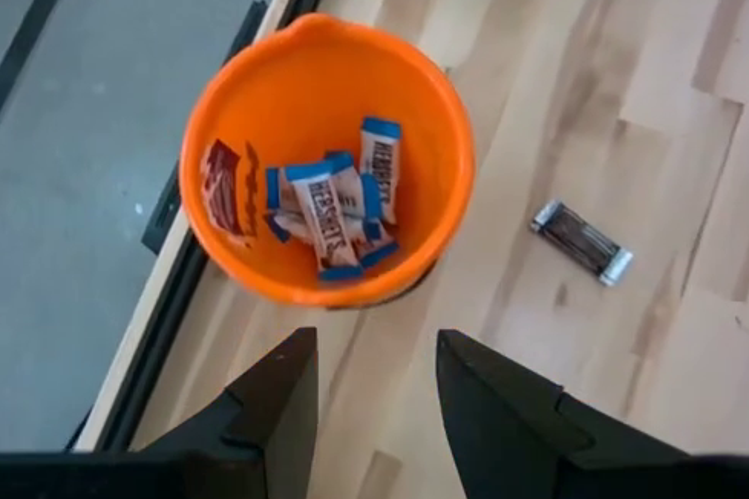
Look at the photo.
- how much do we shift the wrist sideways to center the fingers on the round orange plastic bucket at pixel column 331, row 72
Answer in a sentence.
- Taken left-right from the claw, the round orange plastic bucket is located 1.2 cm to the left.
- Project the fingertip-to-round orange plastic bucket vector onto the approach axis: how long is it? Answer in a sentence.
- Along the tool axis, the round orange plastic bucket sits beyond the tool tip by 25.3 cm.
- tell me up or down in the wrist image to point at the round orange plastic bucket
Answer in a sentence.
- Pointing the TCP at the round orange plastic bucket means moving it in the image up.
